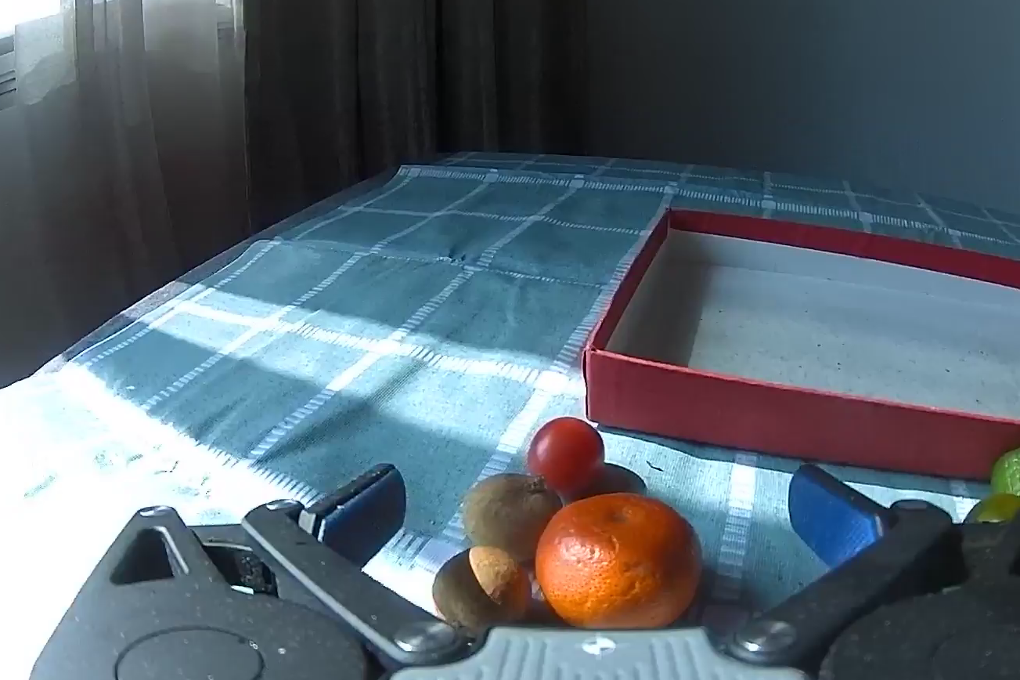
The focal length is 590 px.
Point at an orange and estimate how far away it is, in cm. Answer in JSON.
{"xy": [614, 560], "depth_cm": 13.5}
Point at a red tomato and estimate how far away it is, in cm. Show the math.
Location: (567, 450)
Edges: (538, 431), (596, 475)
Size in the image = √((596 − 538)² + (475 − 431)²) = 73 px
True size ≈ 2.5 cm
Distance = focal length × true size ÷ size in the image = 590 × 2.5 ÷ 73 = 20.2 cm
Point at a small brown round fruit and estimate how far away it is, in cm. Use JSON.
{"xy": [480, 588], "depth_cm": 13.6}
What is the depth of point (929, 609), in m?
0.060
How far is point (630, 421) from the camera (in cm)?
22.3
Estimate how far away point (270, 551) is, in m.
0.078
